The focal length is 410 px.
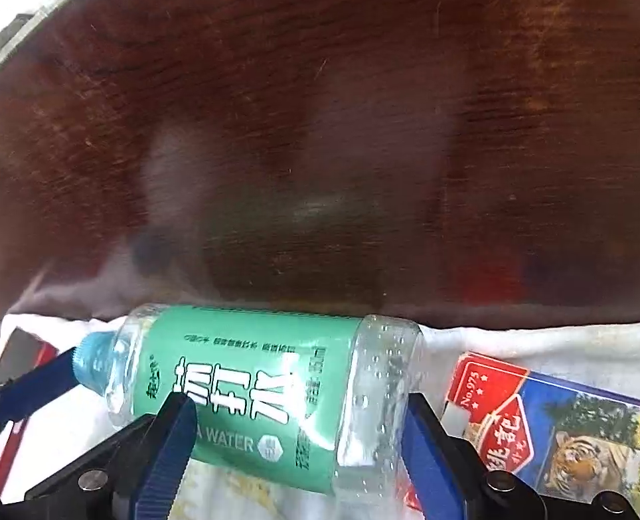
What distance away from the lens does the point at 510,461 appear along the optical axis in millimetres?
107

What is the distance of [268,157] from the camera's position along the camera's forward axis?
0.096 meters

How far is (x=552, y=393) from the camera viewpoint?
0.375 feet

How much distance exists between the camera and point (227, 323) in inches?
5.05

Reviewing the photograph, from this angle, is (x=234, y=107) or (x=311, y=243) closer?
(x=234, y=107)

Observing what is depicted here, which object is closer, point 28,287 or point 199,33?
point 199,33

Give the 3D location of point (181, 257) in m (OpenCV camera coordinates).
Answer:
(-0.049, -0.001, 0.140)

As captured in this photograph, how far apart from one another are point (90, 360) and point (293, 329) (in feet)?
0.316

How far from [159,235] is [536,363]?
136 mm

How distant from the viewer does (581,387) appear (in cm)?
11.2

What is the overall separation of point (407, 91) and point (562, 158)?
0.037 metres

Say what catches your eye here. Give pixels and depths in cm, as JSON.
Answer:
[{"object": "bottle", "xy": [258, 379], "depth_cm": 11.3}, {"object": "cap", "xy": [93, 359], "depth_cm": 14.9}, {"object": "dark wooden table", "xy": [364, 73], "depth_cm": 7.3}]

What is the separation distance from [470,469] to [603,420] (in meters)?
0.065

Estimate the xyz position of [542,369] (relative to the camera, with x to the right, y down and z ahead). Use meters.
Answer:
(0.076, 0.035, 0.121)

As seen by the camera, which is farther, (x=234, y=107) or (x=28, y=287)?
(x=28, y=287)

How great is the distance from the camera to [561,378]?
0.118 metres

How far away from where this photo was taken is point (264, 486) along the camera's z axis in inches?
5.72

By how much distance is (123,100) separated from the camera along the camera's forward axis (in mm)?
87
